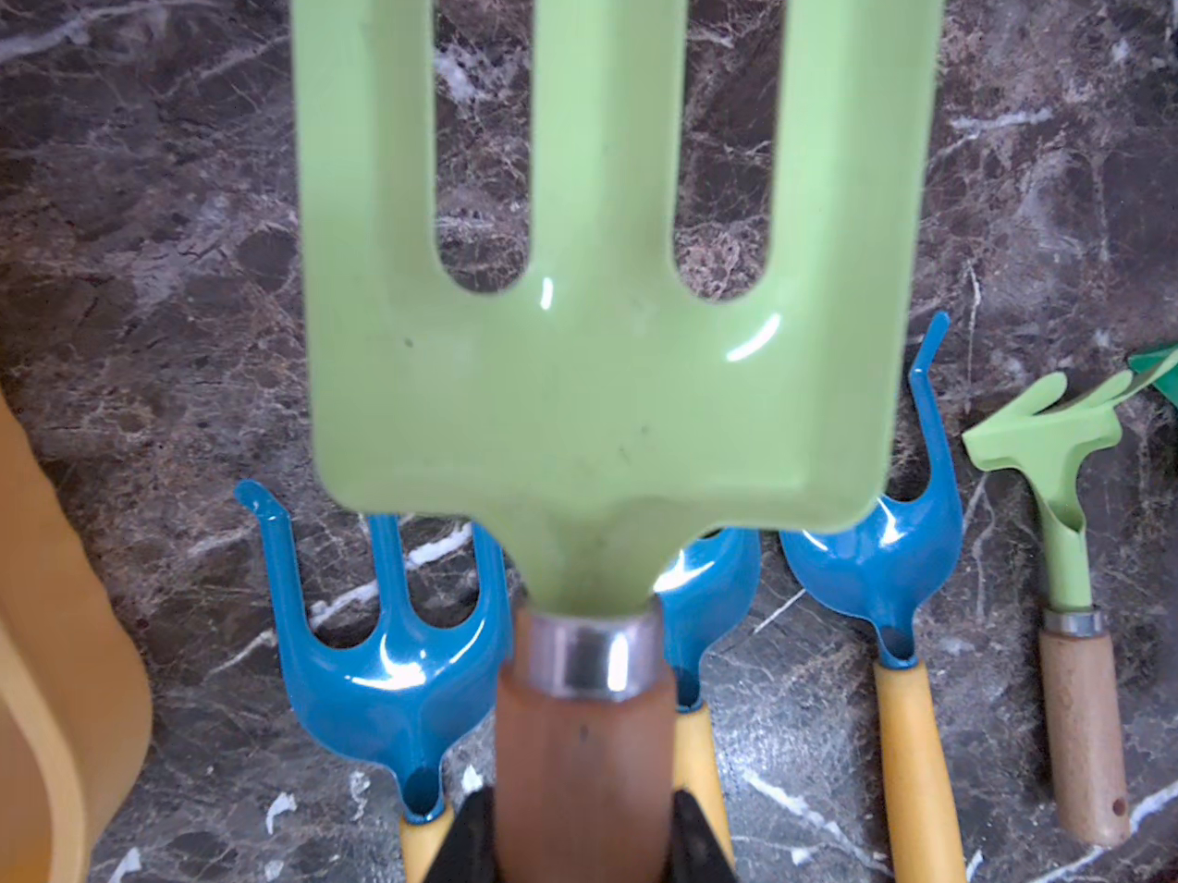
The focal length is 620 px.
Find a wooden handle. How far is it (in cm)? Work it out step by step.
Location: (1085, 734)
Endpoints: (1075, 637), (1095, 844)
Apparent size = √((1095 − 1075)² + (844 − 637)²) = 208 px
Physical size ≈ 7.7 cm
Depth = focal length × physical size ÷ apparent size = 620 × 7.7 ÷ 208 = 23.0 cm
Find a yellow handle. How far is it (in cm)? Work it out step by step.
Location: (918, 788)
Endpoints: (887, 810), (953, 799)
Apparent size = √((953 − 887)² + (810 − 799)²) = 67 px
Physical size ≈ 2.3 cm
Depth = focal length × physical size ÷ apparent size = 620 × 2.3 ÷ 67 = 21.3 cm
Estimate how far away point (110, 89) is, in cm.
17.2
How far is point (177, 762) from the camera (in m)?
0.189
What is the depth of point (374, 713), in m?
0.190
